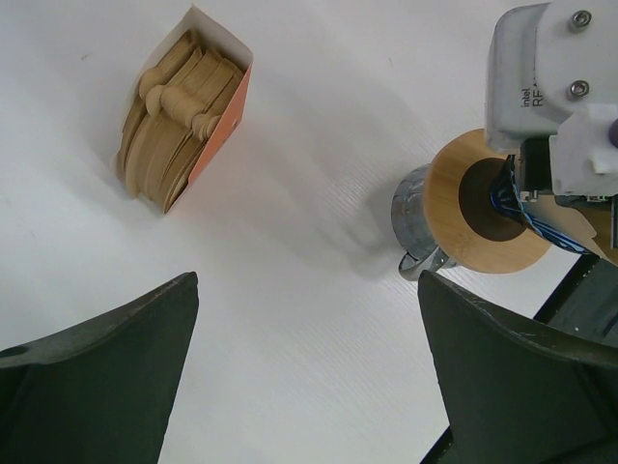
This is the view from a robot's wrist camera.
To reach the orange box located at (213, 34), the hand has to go left.
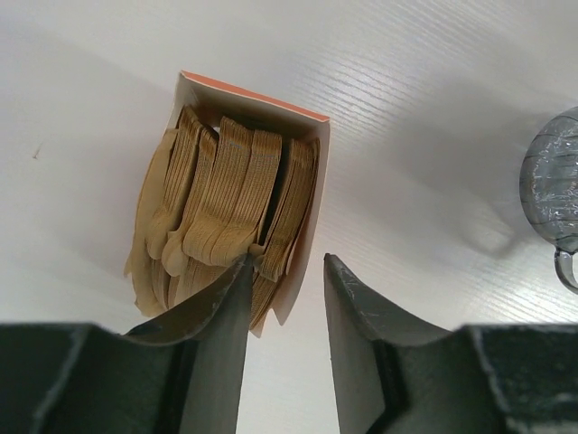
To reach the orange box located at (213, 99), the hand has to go left.
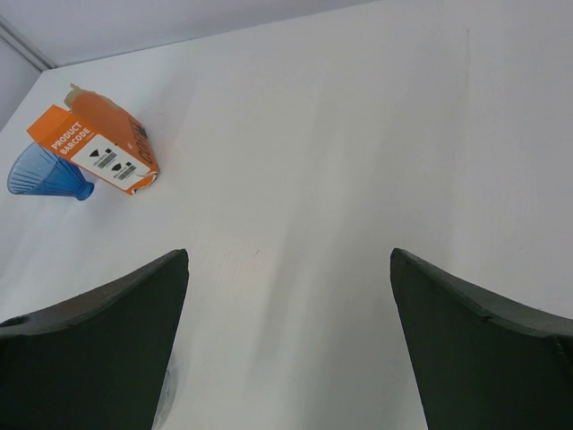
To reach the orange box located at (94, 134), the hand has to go left.
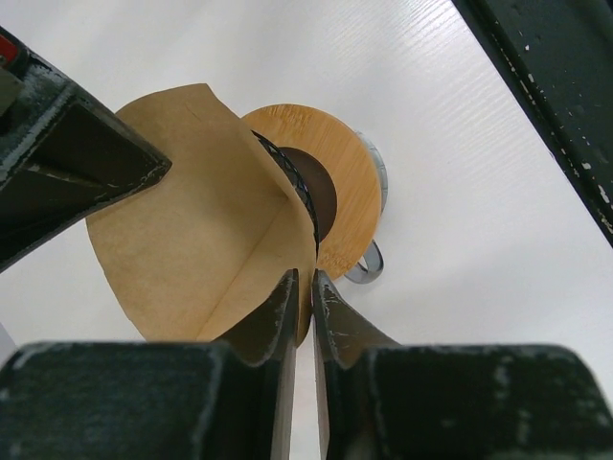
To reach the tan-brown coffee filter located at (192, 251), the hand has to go left.
